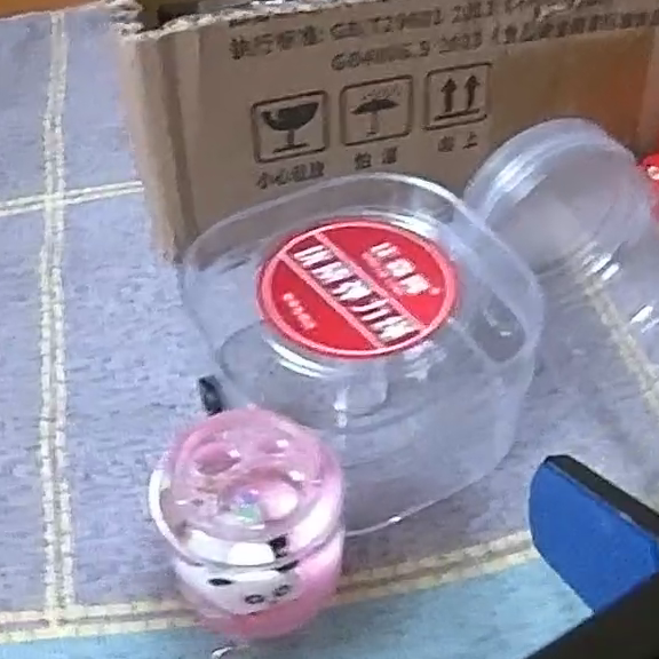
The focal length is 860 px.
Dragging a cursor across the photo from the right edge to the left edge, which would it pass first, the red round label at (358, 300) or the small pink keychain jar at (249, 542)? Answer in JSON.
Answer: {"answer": "the red round label"}
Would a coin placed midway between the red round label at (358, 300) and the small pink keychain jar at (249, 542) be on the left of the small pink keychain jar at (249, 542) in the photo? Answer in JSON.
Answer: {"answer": "no"}
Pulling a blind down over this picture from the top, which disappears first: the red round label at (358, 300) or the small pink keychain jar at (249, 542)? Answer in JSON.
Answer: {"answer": "the red round label"}
